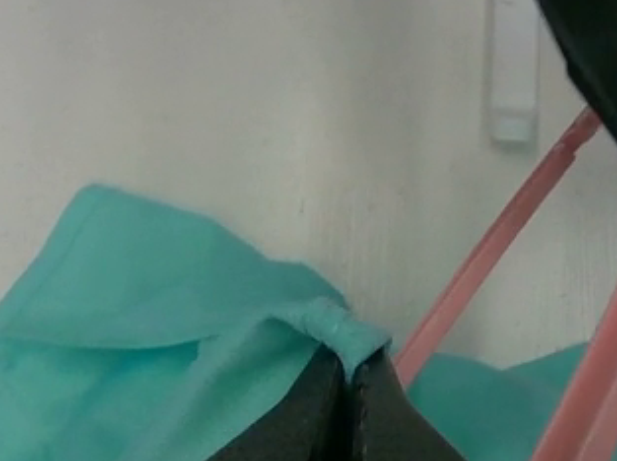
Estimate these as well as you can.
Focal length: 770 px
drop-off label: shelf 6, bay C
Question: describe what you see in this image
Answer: Dark gripper tips pinch a fold of teal cloth on a pale surface, with pinkish-red bars on the right and a small white object near the top.

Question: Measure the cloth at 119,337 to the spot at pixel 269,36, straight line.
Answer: 22.8 cm

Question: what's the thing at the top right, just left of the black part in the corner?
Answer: It's a small, narrow white object with a rectangular shape, lying on the pale surface.

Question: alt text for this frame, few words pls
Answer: Gripper pinching a teal cloth

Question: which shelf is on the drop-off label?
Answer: The label says shelf 6.

